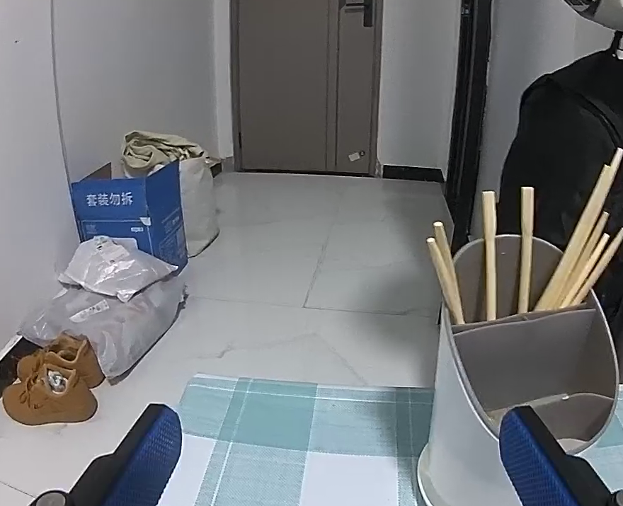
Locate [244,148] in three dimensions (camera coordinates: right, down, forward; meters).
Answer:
(-0.407, -0.635, 2.587)

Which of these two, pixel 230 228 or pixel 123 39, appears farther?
pixel 230 228

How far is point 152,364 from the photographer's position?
3.376 feet

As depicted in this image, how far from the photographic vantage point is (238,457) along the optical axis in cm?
30.5

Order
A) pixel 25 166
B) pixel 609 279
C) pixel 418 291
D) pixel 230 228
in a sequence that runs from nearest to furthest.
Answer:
pixel 609 279
pixel 25 166
pixel 418 291
pixel 230 228

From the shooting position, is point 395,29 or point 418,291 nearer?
point 418,291

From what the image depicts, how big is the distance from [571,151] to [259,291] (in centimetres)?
107.8

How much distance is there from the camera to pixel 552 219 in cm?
42.5

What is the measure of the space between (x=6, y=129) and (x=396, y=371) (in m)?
1.177

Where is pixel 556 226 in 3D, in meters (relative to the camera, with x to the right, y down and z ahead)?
(0.262, -0.035, 0.419)

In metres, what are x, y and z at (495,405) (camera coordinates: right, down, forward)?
(0.111, 0.091, 0.236)

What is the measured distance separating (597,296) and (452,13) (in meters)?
2.161

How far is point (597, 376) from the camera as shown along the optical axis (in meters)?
0.215

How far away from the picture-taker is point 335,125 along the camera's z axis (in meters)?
2.443

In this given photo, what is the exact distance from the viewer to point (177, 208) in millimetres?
1386

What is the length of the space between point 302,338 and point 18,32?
115.9 cm

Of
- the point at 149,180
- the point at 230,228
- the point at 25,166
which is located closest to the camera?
the point at 25,166

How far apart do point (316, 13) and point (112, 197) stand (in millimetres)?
1628

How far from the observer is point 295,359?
3.442 feet

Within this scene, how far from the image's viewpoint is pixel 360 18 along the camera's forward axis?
7.038ft

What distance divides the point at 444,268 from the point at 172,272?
3.738ft

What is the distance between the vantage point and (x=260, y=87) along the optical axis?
7.904 feet

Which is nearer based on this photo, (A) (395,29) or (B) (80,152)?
(B) (80,152)
